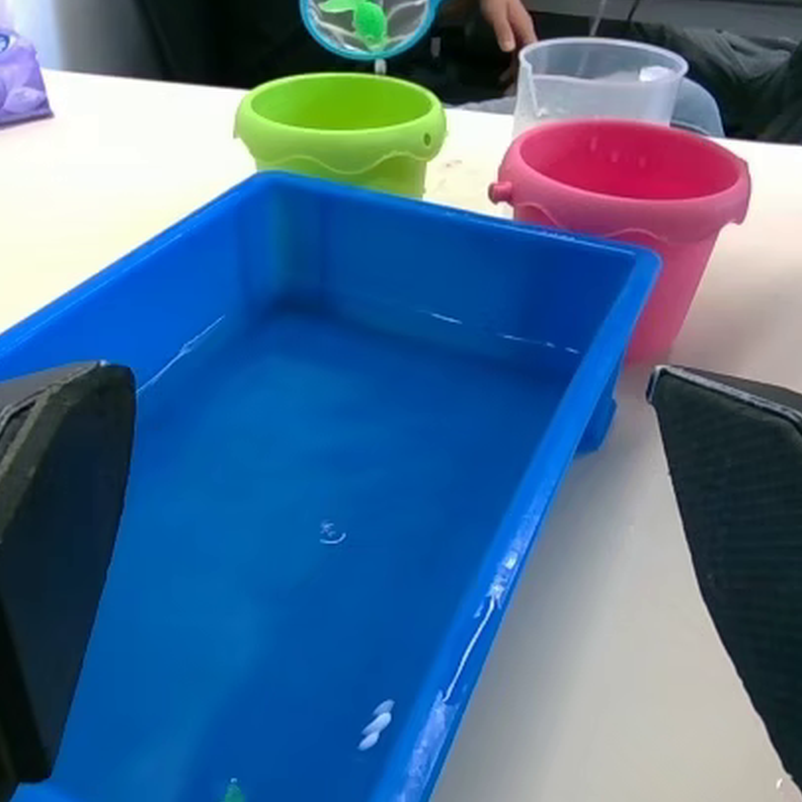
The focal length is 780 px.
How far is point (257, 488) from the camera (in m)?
0.304
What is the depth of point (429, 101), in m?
0.420
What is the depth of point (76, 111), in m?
0.710
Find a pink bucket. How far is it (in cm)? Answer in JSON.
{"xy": [635, 182], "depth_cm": 40.4}
